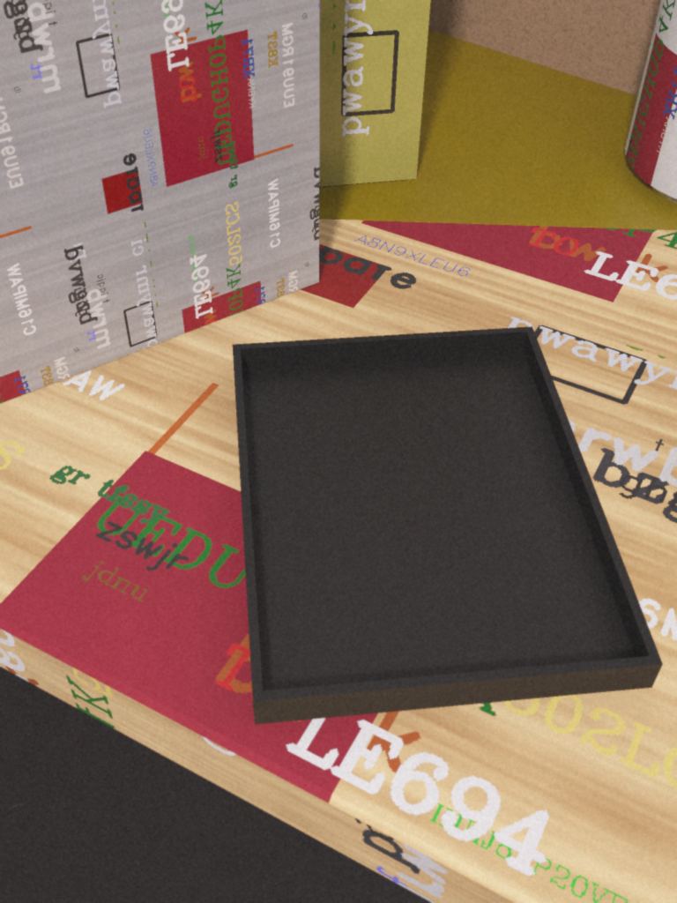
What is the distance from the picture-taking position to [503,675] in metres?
0.26

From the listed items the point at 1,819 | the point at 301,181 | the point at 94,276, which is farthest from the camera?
the point at 1,819

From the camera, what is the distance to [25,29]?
0.27m

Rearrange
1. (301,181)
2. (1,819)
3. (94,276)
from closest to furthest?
(94,276), (301,181), (1,819)

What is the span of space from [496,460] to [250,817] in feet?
2.51

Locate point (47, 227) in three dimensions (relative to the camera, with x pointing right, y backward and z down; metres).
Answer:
(-0.091, -0.310, -0.070)

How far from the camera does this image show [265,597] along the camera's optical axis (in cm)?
28.5

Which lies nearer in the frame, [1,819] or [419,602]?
[419,602]

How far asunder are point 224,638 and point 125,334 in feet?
0.42

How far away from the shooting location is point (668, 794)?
0.817 ft

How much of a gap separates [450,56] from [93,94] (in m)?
0.30

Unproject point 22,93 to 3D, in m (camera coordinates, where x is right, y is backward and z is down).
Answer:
(-0.089, -0.280, -0.101)

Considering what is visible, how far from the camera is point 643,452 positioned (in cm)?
33.2

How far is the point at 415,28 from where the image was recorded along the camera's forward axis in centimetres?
39.8

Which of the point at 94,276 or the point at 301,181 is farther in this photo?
the point at 301,181

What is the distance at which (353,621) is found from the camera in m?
0.28

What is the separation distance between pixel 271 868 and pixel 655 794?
781 mm

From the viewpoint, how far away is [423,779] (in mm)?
251

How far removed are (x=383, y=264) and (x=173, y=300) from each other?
0.09 m

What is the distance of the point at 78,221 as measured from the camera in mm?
316

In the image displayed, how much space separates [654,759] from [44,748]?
2.944 ft

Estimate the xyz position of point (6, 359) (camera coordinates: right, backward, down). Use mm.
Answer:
(-111, -333, -31)

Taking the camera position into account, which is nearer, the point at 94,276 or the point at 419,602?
the point at 419,602
